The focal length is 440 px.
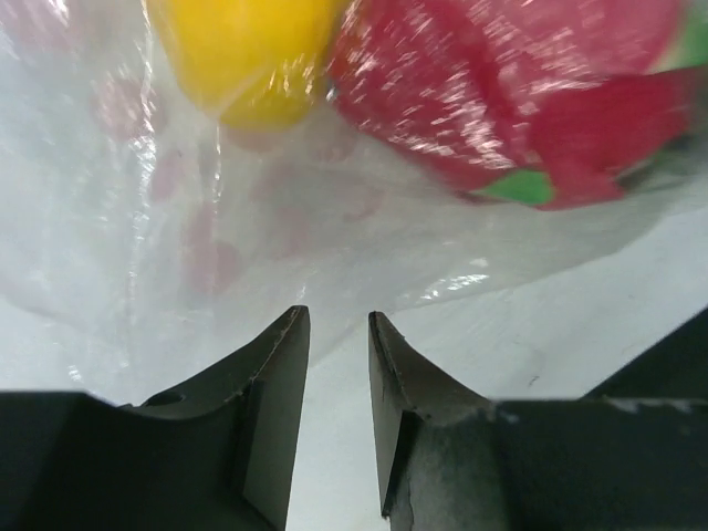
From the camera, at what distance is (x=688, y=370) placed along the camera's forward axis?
0.274 m

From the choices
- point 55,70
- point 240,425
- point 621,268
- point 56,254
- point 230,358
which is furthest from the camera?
point 621,268

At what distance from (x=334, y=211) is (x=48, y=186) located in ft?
0.422

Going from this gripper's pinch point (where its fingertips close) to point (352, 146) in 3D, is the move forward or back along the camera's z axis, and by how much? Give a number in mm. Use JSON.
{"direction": "forward", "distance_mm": 47}

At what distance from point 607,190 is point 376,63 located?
0.081 metres

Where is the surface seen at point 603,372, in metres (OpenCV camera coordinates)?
(0.156, 0.063, 0.267)

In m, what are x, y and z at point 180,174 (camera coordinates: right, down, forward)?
(-0.077, -0.043, 0.196)

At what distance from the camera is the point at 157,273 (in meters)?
0.213

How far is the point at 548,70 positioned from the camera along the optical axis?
0.358ft

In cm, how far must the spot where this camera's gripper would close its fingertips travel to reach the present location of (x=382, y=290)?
8.3

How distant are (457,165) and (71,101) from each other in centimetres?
16.2

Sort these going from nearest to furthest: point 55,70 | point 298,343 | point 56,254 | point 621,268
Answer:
point 298,343 → point 55,70 → point 56,254 → point 621,268

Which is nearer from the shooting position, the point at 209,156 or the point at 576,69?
the point at 576,69

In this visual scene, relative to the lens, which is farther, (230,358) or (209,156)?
(209,156)

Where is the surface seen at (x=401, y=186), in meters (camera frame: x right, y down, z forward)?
(0.024, -0.040, 0.209)

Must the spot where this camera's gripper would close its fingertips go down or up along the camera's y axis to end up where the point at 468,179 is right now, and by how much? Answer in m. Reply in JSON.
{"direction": "up", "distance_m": 0.044}

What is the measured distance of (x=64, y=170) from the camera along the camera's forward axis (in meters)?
0.190

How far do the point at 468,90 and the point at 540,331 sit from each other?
0.579 feet

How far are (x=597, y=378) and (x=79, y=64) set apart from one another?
12.55 inches

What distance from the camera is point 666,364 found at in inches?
10.61

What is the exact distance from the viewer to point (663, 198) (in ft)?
0.742

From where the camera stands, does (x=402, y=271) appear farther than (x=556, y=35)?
Yes

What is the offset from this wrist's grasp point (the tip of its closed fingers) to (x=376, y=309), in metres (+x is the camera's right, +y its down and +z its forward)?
(0.018, 0.004, 0.084)

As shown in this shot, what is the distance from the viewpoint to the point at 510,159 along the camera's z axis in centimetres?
12.2

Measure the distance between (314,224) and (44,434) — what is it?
0.183m

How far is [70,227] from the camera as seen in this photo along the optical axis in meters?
0.199

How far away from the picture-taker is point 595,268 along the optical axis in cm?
23.8
